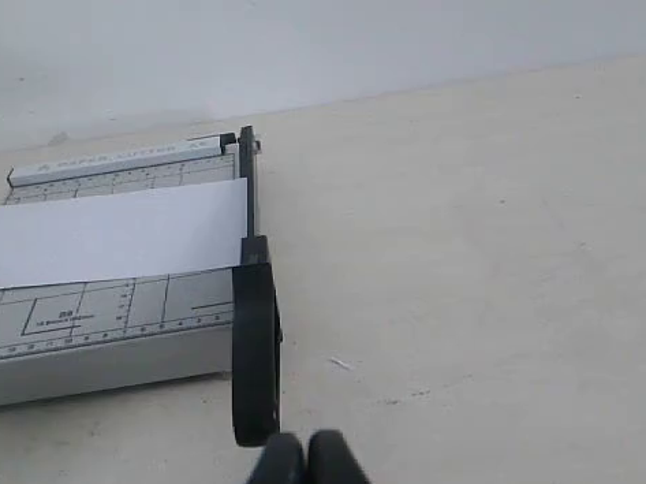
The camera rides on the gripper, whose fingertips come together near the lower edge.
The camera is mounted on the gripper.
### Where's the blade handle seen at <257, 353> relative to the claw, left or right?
With the gripper as reference, the blade handle seen at <257, 353> sits to the left.

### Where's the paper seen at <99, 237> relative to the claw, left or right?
With the gripper as reference, the paper seen at <99, 237> sits to the left.

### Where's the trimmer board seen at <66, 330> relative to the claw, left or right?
With the gripper as reference, the trimmer board seen at <66, 330> sits to the left.

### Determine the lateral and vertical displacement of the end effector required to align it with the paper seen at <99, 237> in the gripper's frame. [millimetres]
Aligning the claw with the paper seen at <99, 237> in the gripper frame takes 134 millimetres to the left and 46 millimetres down.

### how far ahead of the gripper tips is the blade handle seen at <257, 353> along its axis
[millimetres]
The approach depth from the fingertips to the blade handle seen at <257, 353> is about 162 millimetres.

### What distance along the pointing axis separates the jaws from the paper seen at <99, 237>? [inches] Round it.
Depth-wise, along the approach, the paper seen at <99, 237> lies in front of the fingers by 13 inches.

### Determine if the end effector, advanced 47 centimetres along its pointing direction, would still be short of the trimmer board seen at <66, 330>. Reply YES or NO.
NO.

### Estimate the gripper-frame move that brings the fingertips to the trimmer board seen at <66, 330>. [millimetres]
The hand-frame displacement from the fingertips to the trimmer board seen at <66, 330> is 130 millimetres to the left, 74 millimetres down and 243 millimetres forward.

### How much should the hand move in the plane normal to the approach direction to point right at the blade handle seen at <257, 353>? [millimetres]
The alignment correction needed for the blade handle seen at <257, 353> in the tool frame is 19 millimetres to the left and 52 millimetres down.

